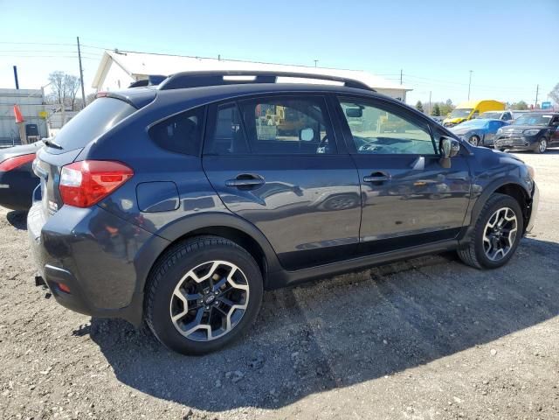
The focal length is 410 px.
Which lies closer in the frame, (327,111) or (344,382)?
(344,382)

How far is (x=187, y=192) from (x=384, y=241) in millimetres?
1716

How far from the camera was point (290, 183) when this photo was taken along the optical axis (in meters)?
2.82

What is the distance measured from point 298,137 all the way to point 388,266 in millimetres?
1888

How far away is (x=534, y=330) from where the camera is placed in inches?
121

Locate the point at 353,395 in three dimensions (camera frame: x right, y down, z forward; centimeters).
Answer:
(43, 107, 238)

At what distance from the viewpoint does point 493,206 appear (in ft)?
12.9

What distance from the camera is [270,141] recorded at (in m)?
2.89

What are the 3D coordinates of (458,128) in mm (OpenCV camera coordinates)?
(8369, -3808, 19250)

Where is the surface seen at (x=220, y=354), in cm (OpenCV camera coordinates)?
(-40, 97, 278)

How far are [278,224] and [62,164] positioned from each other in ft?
4.53

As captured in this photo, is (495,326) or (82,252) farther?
(495,326)

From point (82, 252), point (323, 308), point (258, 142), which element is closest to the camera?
point (82, 252)

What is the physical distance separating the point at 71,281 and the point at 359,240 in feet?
6.64

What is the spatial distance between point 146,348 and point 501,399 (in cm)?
224

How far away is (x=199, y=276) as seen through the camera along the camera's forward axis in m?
2.66

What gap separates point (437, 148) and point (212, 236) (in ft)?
7.12

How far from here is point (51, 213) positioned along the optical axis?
2508mm

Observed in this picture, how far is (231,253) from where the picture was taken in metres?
2.70

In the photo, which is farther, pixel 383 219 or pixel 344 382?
pixel 383 219

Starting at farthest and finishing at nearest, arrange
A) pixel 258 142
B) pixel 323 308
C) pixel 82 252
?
pixel 323 308
pixel 258 142
pixel 82 252

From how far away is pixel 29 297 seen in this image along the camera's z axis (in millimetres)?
3535

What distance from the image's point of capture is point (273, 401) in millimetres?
2355
